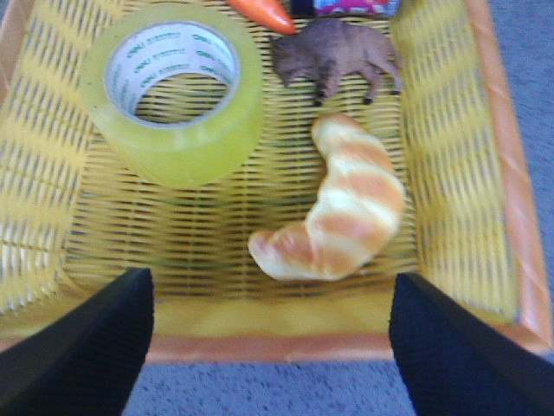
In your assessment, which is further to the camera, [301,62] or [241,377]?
[301,62]

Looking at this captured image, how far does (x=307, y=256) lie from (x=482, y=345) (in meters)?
0.153

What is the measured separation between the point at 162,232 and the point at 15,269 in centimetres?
8.0

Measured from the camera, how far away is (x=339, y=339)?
7.11 inches

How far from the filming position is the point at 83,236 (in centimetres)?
26.6

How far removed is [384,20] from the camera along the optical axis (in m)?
0.323

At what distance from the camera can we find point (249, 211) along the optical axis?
27.4 cm

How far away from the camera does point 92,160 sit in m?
0.288

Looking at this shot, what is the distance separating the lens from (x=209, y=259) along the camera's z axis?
261mm

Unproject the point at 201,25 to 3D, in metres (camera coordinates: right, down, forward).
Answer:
(-0.047, -0.111, 0.277)

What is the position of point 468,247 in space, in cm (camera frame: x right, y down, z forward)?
(10.3, 2.6, 22.7)

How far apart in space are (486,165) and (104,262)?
22.5 cm

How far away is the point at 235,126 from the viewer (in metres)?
0.251

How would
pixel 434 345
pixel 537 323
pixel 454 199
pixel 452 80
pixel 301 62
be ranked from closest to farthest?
pixel 434 345 < pixel 537 323 < pixel 454 199 < pixel 452 80 < pixel 301 62

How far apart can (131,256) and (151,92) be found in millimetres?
124

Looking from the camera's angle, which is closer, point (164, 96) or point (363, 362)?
point (363, 362)

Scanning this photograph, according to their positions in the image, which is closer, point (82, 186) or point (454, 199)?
point (454, 199)

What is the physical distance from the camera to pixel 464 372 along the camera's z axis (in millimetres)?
80

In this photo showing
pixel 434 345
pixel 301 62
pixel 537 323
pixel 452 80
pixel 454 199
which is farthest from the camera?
pixel 301 62

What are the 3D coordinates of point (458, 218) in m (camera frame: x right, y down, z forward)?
(0.102, 0.012, 0.238)

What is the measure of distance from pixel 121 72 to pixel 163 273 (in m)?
0.130

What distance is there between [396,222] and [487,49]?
0.370 ft

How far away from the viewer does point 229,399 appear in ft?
0.796
